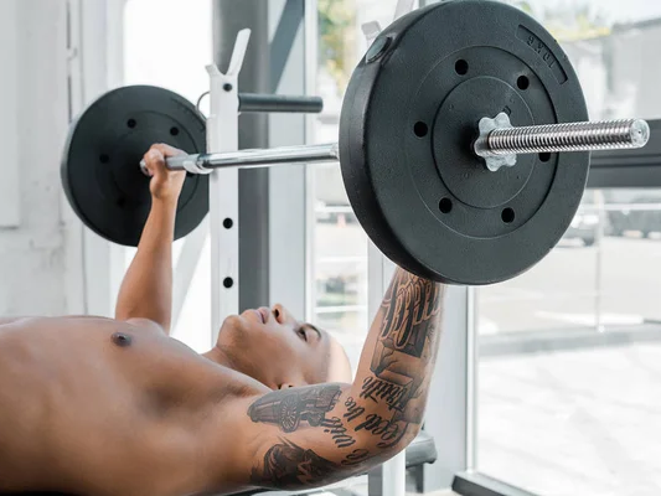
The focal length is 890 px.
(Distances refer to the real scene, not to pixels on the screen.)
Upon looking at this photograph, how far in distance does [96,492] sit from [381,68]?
772 millimetres

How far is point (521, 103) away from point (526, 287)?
1.65 meters

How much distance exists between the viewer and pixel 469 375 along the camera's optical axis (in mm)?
2640

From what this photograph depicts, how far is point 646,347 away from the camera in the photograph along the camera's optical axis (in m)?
2.27

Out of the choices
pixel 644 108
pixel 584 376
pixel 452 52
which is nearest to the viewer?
pixel 452 52

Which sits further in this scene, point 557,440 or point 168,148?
point 557,440

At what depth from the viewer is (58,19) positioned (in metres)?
3.09

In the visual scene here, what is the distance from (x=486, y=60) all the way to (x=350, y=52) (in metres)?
1.88

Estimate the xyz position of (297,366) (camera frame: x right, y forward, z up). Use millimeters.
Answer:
(-66, 1757, -233)

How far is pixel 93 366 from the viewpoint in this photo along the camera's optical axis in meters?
1.42

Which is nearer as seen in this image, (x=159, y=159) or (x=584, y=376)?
(x=159, y=159)

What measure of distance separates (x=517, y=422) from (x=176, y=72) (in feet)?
5.12

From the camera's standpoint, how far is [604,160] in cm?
203

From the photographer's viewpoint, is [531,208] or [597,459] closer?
[531,208]

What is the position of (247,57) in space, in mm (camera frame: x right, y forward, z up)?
(-254, 2729, 581)

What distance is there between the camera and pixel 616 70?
2.19m

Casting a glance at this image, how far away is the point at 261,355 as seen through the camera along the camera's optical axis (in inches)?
69.3

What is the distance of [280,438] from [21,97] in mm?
2177

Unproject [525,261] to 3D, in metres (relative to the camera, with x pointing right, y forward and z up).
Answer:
(0.23, 1.03, -0.02)

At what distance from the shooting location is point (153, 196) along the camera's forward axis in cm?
213

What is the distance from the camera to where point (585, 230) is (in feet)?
7.69

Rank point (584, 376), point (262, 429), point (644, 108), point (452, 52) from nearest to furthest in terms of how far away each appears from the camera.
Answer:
point (452, 52) < point (262, 429) < point (644, 108) < point (584, 376)

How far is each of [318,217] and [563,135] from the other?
77.3 inches
